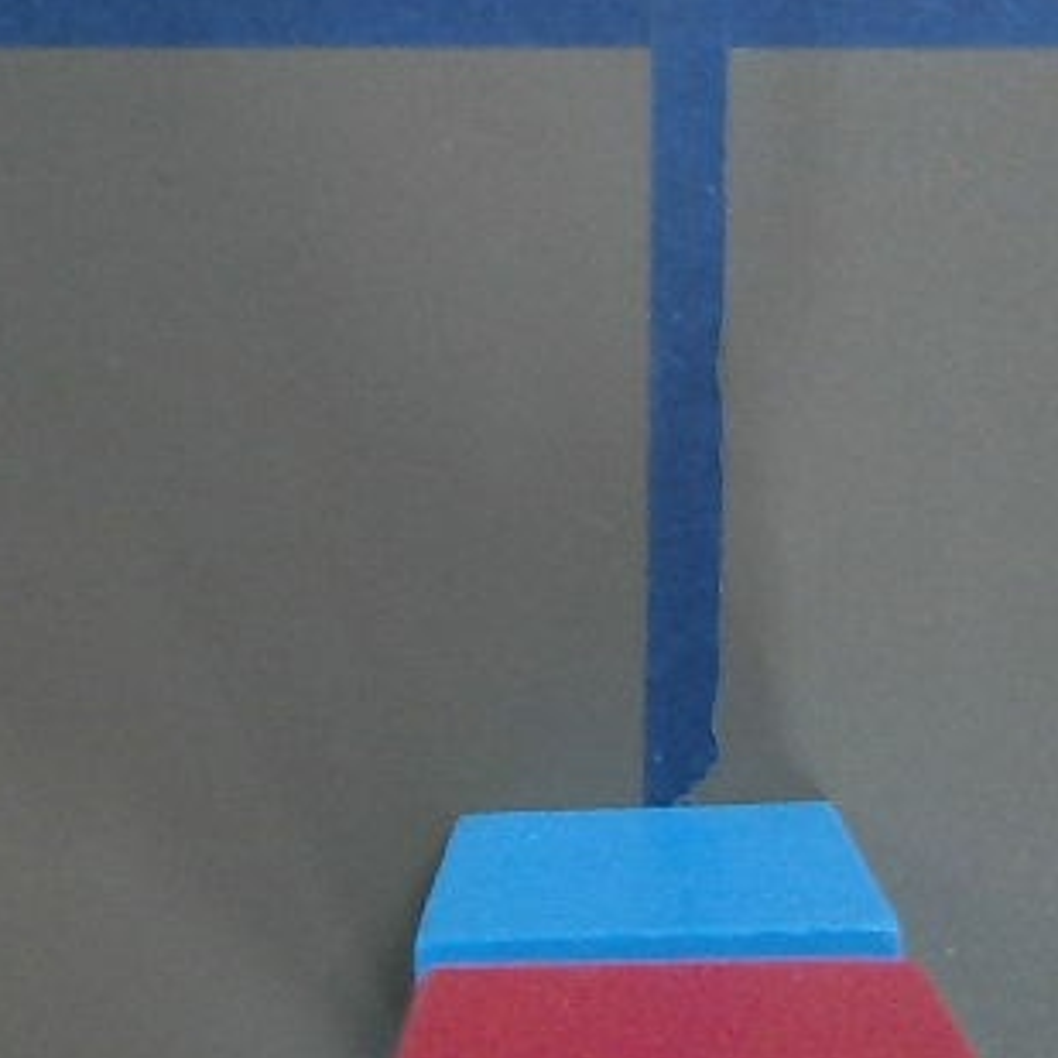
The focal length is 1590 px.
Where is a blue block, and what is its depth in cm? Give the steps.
Pixel: (693, 881)
Endpoints: (434, 894), (872, 879)
Size in the image = √((872 - 434)² + (894 - 879)²) = 438 px
True size ≈ 5.0 cm
Distance = focal length · true size / size in the image = 1590 · 5.0 / 438 = 18.2 cm
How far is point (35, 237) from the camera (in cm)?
21.0
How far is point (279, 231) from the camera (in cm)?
21.0
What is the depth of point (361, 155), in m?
0.209
